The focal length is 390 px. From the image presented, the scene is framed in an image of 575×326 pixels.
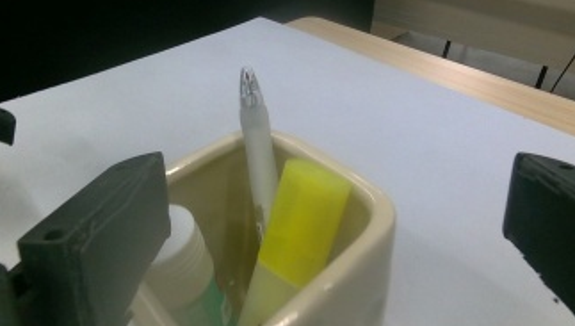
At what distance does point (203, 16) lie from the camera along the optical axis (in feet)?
2.704

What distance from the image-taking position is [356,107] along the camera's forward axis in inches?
14.50

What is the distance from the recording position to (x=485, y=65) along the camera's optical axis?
1.808 m

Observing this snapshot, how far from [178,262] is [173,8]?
0.755m

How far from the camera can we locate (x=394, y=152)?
1.026 feet

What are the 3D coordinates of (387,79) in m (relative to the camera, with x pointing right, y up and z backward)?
(0.107, 0.090, -0.408)

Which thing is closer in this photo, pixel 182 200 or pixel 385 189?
pixel 182 200

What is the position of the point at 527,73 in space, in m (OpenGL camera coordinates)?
(1.092, 0.404, -1.690)

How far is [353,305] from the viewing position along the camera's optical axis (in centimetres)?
11.7

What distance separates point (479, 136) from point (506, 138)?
0.022m

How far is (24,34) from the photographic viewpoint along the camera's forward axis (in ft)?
2.030

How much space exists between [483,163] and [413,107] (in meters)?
0.091

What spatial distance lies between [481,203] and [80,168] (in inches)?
12.29

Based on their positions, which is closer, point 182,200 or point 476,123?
point 182,200

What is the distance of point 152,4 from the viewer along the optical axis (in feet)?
2.421

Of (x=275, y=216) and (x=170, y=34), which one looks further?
(x=170, y=34)

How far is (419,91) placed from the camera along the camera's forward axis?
384 mm

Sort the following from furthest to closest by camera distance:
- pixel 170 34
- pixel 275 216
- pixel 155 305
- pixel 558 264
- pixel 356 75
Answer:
pixel 170 34 → pixel 356 75 → pixel 275 216 → pixel 155 305 → pixel 558 264

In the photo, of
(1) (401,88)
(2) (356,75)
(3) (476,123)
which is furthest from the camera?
(2) (356,75)

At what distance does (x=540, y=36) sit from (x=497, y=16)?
0.162 m

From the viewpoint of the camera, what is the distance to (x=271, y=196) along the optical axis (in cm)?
15.5

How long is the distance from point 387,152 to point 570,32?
1.283 metres

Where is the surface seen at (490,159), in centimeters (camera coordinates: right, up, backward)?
(16.0, 0.3, -29.8)
